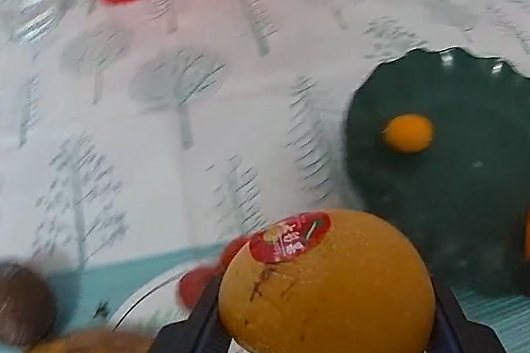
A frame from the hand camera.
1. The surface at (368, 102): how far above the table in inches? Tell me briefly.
Measured up from the table, the surface at (368, 102) is at 1 inch.
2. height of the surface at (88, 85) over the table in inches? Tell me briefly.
Relative to the table, the height of the surface at (88, 85) is 0 inches.
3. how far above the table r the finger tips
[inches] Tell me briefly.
The tool tip's height over the table is 6 inches.
